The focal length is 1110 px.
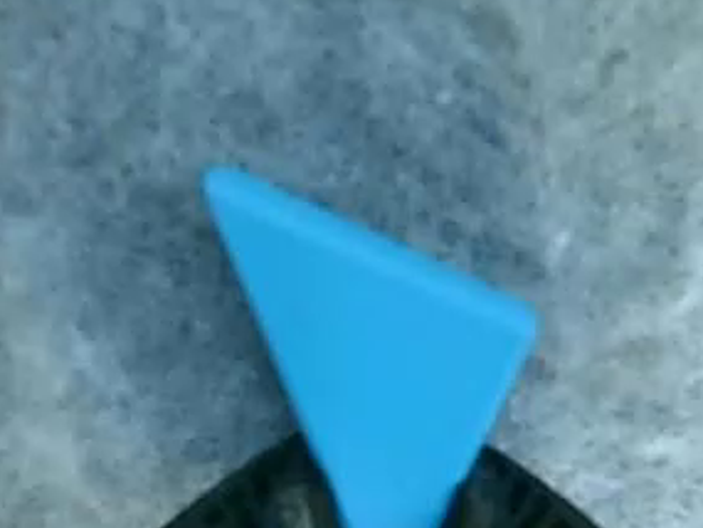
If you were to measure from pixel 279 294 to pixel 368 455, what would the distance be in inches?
0.72

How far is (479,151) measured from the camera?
0.11m

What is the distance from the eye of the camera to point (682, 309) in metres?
0.12

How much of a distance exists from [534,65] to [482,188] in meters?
0.01

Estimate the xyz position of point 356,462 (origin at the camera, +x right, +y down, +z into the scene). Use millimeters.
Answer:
(1, 19, 109)

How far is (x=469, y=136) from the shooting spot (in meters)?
0.11

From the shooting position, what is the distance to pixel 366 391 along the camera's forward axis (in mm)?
107

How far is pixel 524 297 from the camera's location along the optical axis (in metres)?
0.12

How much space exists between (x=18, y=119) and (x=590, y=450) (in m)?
0.07

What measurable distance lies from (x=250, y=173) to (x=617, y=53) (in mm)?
39

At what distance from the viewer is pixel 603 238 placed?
11.4cm

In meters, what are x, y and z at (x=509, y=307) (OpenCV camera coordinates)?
(0.015, 0.004, 0.104)

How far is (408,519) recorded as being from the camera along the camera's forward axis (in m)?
0.11

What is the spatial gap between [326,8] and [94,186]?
2.9cm

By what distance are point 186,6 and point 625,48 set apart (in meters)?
0.04

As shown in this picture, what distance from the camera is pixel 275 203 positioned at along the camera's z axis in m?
0.10

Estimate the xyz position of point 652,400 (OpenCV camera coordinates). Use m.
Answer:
(0.033, 0.015, 0.118)

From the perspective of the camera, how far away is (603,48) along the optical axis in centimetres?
10.9
